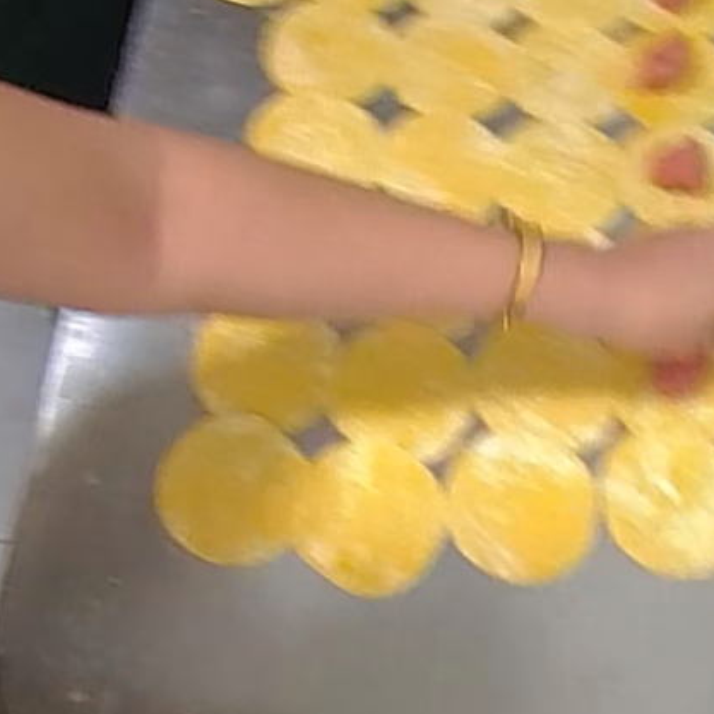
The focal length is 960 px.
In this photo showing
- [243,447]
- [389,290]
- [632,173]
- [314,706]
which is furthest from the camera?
[632,173]

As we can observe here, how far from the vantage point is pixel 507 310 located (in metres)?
0.441

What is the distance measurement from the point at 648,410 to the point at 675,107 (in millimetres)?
214

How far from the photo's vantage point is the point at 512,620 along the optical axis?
508mm

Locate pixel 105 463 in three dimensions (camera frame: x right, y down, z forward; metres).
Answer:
(-0.142, 0.060, 0.540)

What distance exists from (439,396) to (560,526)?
0.329 ft

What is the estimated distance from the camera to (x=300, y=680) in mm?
498

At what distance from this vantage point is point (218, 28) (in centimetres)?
66.6

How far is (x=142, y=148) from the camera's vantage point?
357 mm

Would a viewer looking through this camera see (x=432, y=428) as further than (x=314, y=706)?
Yes

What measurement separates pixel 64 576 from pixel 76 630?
0.031 m

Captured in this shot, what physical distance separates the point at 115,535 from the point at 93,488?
2.9 cm

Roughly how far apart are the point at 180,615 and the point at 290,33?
39.0 cm

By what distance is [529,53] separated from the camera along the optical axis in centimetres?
66.1

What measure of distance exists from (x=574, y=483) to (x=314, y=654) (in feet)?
0.574

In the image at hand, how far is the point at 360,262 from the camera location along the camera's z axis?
0.394 metres

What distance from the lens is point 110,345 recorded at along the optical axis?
0.570m

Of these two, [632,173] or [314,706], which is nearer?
[314,706]

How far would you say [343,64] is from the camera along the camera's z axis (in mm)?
652

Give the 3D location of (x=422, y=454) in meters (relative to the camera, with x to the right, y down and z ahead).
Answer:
(0.037, 0.056, 0.547)

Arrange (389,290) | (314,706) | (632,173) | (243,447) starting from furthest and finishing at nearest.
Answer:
(632,173) → (243,447) → (314,706) → (389,290)

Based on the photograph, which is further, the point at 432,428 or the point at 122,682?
the point at 432,428

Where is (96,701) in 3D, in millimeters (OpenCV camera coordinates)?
(-135, 179, 492)
